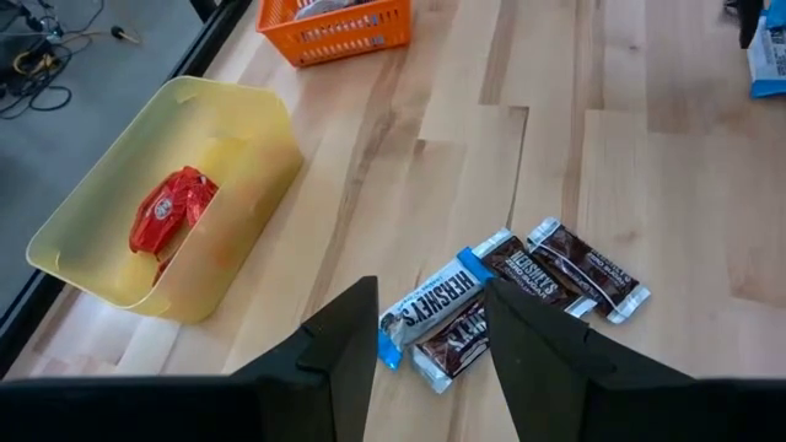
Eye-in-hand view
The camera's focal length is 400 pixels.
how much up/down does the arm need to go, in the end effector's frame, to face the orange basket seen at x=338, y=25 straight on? 10.5 cm up
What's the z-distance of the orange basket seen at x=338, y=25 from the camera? 37.0 cm
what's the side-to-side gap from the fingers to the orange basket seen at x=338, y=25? 6.6 cm to the left
